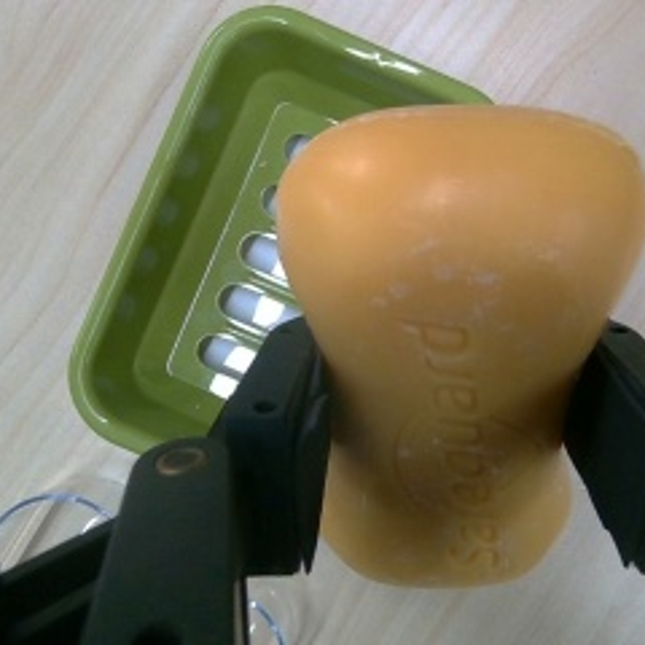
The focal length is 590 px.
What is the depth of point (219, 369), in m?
0.185
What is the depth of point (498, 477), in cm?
8.6
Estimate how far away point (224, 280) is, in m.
0.184
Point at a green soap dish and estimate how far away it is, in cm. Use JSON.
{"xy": [192, 302], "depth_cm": 18.1}
